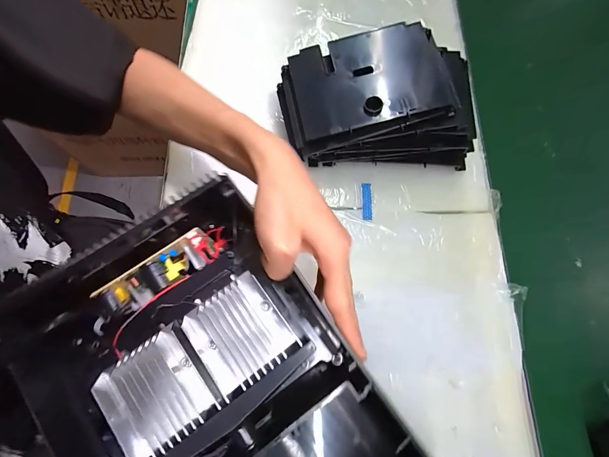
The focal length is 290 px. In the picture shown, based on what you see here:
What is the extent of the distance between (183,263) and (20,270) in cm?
12.8

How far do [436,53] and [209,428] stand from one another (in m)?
0.431

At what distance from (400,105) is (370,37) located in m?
0.099

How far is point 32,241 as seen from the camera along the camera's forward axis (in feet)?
0.829

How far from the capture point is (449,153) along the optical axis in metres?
0.364

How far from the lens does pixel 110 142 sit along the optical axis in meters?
0.940

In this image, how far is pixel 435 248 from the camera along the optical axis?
374 millimetres

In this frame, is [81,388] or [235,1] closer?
[81,388]

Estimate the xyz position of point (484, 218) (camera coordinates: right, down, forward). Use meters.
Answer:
(0.232, -0.012, 0.378)

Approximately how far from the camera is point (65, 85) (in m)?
0.237

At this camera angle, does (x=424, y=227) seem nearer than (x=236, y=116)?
No

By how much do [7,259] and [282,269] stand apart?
0.222 m

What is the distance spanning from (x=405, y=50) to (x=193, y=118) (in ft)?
0.868

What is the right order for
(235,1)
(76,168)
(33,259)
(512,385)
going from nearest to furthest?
1. (33,259)
2. (512,385)
3. (235,1)
4. (76,168)

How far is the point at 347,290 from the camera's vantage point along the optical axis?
0.213m

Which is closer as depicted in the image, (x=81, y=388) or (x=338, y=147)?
(x=81, y=388)

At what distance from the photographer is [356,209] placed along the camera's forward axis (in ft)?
1.227

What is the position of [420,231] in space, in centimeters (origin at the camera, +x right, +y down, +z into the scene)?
(14.8, 0.4, 37.4)

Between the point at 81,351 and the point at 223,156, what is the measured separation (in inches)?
7.57

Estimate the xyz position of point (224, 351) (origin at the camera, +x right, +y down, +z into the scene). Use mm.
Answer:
(-67, 103, 245)

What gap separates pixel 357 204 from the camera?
1.230 feet

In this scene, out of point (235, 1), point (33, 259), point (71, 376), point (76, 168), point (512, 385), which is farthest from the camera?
point (76, 168)

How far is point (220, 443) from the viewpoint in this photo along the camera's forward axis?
24.1 cm
